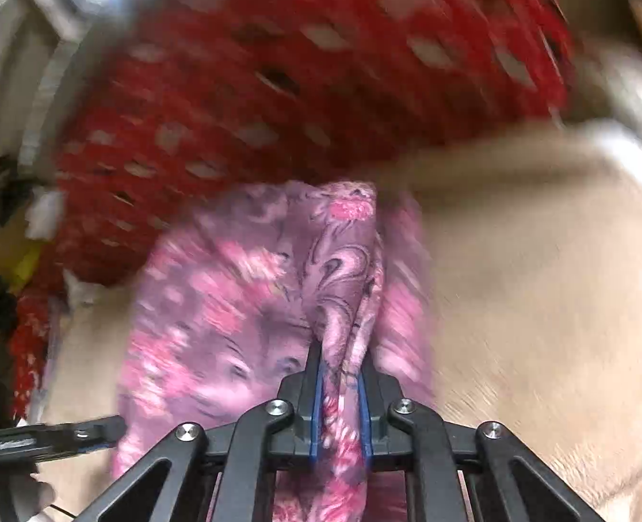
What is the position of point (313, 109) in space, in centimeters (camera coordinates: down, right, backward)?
(-14.7, -0.8, -26.0)

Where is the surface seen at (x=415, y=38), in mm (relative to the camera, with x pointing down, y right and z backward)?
(-193, 78, -191)

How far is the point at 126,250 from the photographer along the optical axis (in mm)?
454

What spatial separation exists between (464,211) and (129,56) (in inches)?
14.07

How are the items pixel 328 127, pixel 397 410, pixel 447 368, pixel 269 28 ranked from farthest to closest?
pixel 328 127
pixel 269 28
pixel 447 368
pixel 397 410

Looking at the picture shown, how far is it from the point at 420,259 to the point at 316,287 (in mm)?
61

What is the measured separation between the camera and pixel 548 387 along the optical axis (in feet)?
0.287

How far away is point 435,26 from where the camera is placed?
0.178 m

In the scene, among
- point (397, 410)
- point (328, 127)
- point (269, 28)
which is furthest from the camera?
point (328, 127)

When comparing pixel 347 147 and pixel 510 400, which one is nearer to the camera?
pixel 510 400

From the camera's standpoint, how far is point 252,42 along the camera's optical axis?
21.0 centimetres

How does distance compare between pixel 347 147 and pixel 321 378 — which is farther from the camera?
pixel 347 147

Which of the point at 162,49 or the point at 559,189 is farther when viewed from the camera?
the point at 162,49

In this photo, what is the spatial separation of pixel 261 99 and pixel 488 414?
0.303m

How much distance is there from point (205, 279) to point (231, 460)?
120 millimetres

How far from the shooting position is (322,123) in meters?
0.270

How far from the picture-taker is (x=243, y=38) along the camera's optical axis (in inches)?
8.13

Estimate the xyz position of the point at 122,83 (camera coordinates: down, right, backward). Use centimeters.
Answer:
(-20.4, -22.9, -23.4)

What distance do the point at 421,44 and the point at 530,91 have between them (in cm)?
11.9

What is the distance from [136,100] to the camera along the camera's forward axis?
0.253m

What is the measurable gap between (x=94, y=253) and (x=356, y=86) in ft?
1.875

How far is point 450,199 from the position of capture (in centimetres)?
17.7

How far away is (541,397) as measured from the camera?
3.41 inches
